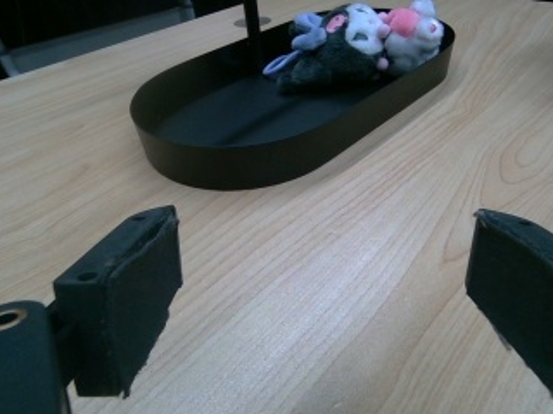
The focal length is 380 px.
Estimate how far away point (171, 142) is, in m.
0.214
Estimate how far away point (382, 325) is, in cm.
15.2
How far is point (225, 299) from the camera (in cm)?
16.7
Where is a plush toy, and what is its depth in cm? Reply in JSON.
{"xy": [412, 42], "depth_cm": 28.9}
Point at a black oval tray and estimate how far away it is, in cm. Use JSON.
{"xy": [204, 131], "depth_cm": 27.6}
